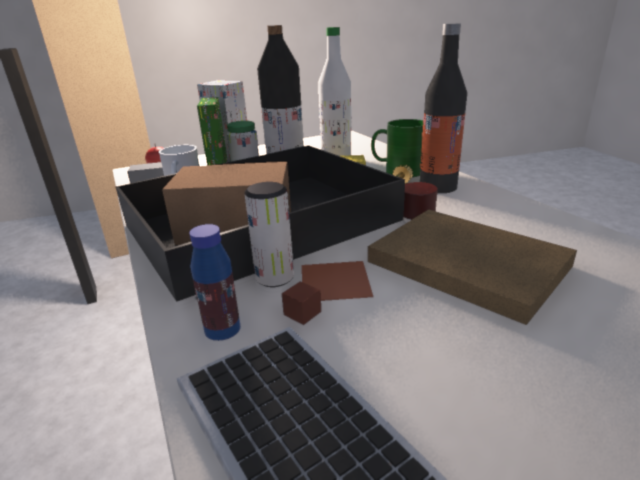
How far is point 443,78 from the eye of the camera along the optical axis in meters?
0.77

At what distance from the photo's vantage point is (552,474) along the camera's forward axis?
33.1cm

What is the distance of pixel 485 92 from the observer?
3.48 meters

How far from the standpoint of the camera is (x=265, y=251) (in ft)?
1.81

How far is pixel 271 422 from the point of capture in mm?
365

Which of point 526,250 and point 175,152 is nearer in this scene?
point 526,250

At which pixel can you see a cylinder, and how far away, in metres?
(419, 199), 0.729 metres

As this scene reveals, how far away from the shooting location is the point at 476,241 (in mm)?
614

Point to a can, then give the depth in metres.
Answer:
[270, 233], 0.540 metres

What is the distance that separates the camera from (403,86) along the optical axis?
10.784 feet

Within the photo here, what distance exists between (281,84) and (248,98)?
7.574ft

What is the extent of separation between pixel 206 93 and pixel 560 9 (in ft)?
11.44

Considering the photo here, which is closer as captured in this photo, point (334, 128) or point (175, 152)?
point (175, 152)

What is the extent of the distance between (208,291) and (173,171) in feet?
1.56

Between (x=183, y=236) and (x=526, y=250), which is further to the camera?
(x=183, y=236)

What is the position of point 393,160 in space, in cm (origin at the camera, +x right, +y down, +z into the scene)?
(16.1, -17.4, 94.2)

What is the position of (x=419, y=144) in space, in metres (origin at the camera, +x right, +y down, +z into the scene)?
(0.212, -0.203, 0.918)

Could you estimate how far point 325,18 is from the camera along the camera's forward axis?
115.83 inches

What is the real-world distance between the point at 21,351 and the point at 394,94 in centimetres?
283.1
